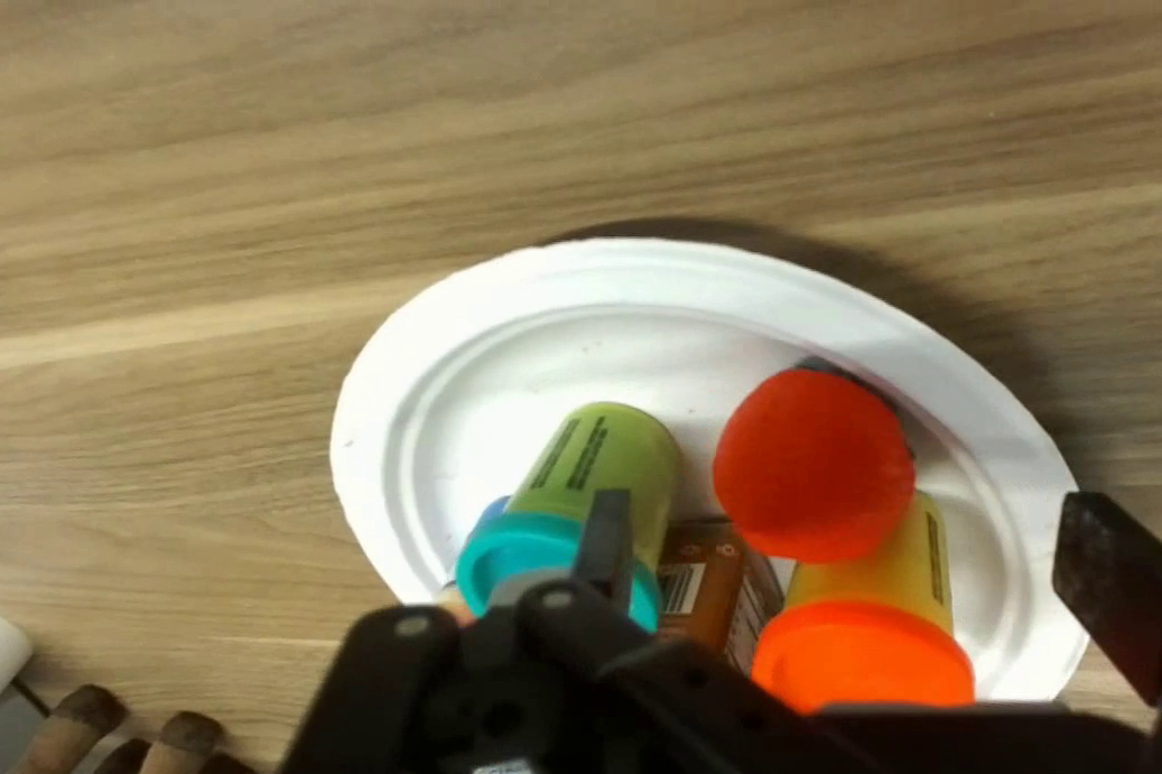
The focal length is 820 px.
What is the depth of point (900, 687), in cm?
17.7
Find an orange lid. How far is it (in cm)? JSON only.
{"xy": [846, 651], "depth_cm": 17.8}
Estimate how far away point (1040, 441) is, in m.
0.18
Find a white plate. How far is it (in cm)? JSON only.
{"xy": [547, 337], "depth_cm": 21.7}
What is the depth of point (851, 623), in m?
0.18
